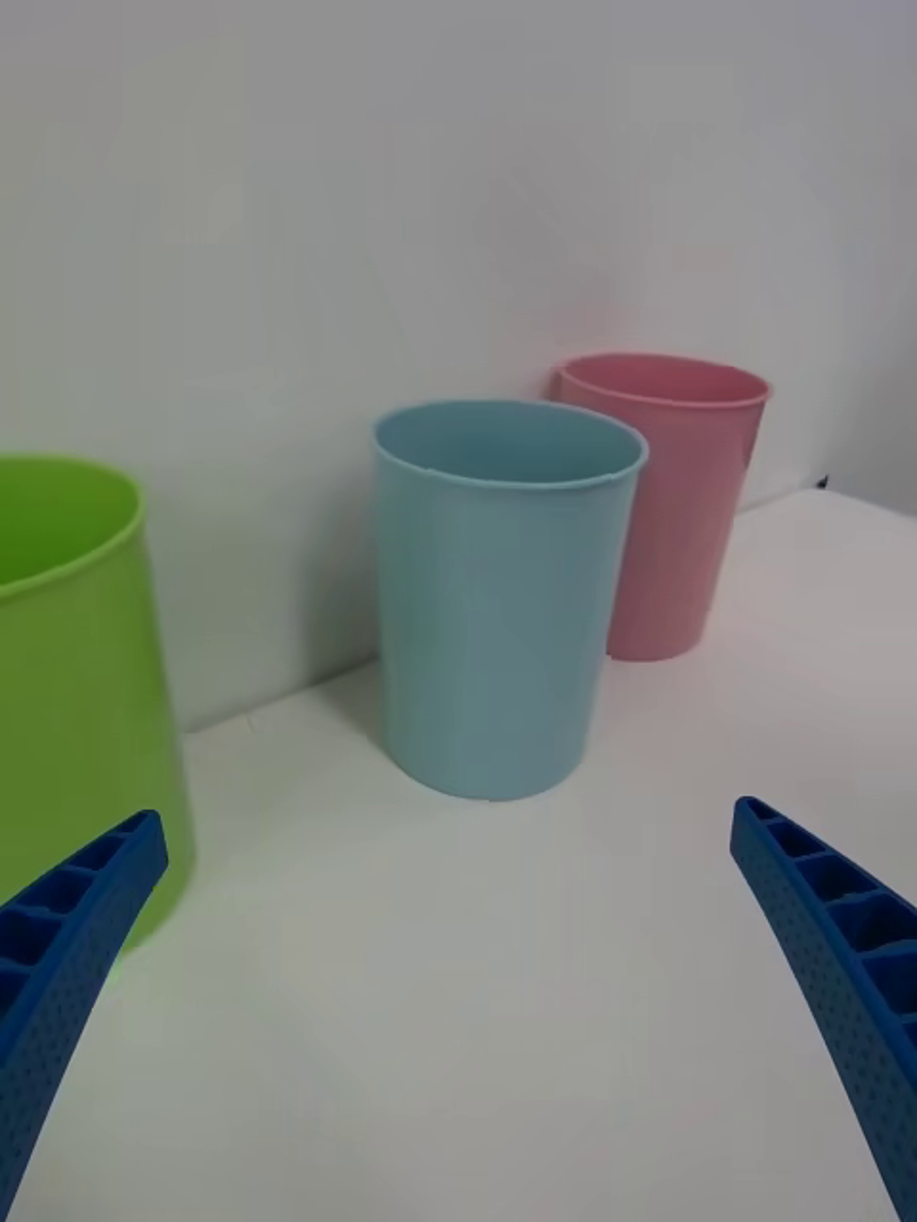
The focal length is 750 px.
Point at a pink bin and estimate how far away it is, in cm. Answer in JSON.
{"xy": [669, 497], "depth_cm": 56.3}
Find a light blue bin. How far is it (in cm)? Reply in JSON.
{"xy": [501, 604], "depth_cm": 41.9}
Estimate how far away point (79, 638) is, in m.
0.30
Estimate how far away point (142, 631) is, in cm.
33.6
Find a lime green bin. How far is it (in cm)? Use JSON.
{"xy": [69, 669], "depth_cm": 29.8}
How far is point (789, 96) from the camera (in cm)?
64.7
